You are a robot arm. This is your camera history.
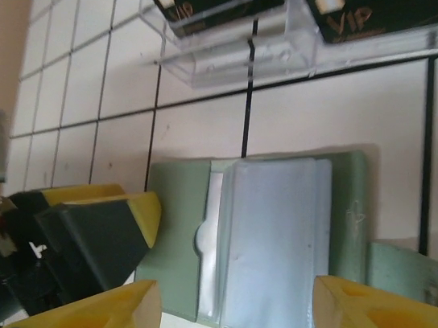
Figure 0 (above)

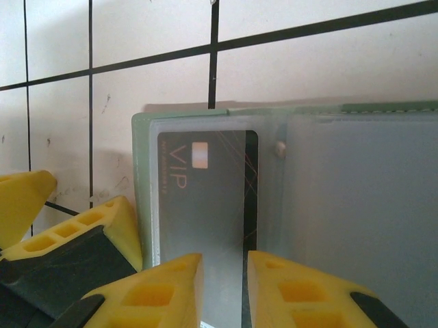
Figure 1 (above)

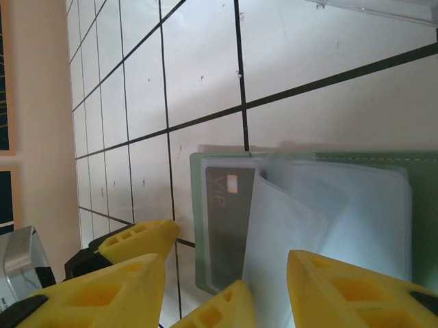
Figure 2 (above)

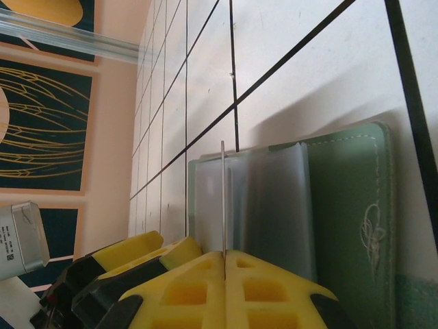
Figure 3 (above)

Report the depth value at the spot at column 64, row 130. 66.3 cm
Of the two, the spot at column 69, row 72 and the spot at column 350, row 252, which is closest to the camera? the spot at column 350, row 252
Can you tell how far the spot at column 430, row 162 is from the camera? 6.9 cm
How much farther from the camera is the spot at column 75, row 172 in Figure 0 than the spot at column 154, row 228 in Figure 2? 13.7 cm
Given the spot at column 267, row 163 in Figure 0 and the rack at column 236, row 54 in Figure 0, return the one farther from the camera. the rack at column 236, row 54 in Figure 0
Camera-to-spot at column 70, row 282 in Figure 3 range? 19.5 cm
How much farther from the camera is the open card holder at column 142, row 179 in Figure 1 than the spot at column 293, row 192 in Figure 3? 3.6 cm
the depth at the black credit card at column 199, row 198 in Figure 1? 12.0 cm
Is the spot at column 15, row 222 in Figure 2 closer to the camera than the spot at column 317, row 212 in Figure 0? nope
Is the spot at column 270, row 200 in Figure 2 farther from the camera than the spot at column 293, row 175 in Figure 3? yep
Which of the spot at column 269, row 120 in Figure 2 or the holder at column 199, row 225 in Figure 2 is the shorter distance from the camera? the spot at column 269, row 120 in Figure 2
